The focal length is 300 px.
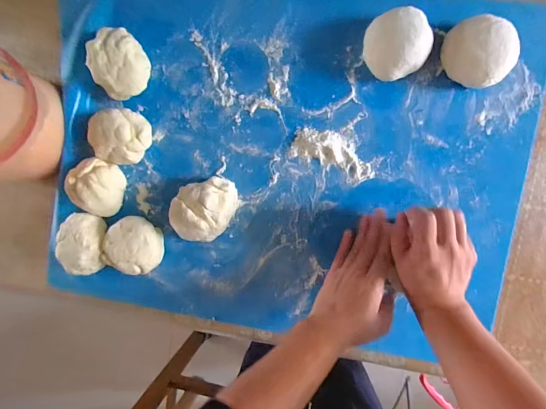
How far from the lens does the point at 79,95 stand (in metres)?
0.45

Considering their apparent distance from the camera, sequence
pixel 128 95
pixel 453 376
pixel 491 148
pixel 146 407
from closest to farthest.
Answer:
pixel 453 376 → pixel 491 148 → pixel 128 95 → pixel 146 407

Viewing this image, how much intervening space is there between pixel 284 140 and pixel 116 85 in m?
0.25

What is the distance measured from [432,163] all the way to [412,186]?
1.63 inches

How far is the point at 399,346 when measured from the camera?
45.2 cm

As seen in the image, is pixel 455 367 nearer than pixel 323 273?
Yes

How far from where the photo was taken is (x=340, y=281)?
1.279ft

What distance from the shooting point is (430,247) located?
334mm

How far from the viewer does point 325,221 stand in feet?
1.44

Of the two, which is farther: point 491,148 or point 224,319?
point 224,319

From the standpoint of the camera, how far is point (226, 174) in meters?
0.45

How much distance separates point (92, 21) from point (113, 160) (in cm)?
20.9

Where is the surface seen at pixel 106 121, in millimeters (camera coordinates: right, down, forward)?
(-232, -116, 419)

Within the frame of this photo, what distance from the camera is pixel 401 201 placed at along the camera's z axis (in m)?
0.42

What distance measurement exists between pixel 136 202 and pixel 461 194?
1.565 ft

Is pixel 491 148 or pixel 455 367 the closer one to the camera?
pixel 455 367

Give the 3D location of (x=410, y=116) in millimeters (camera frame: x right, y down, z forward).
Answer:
(186, -119, 406)

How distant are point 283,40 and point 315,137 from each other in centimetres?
14.2

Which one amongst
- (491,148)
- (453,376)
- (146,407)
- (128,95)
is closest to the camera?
(453,376)

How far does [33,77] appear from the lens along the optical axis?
1.344ft

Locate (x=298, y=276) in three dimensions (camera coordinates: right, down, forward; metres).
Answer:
(0.038, 0.109, 0.451)

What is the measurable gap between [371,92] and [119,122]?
0.35m

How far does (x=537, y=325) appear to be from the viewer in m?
0.42
